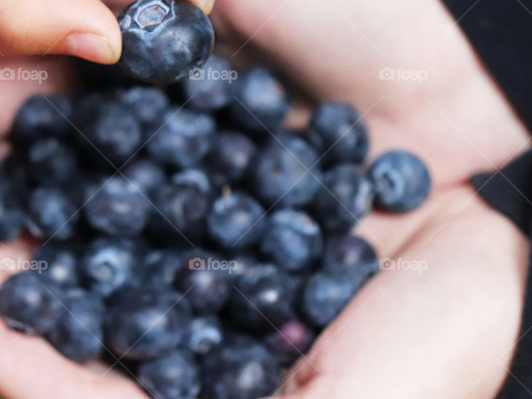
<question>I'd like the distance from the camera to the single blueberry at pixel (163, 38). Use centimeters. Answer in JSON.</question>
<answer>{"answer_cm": 22.3}</answer>
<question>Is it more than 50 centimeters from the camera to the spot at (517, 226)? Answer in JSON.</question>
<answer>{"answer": false}</answer>
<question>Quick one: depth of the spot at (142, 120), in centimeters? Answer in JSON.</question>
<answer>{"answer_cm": 29.4}</answer>
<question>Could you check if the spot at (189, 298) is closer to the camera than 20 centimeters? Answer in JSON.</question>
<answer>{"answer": false}</answer>
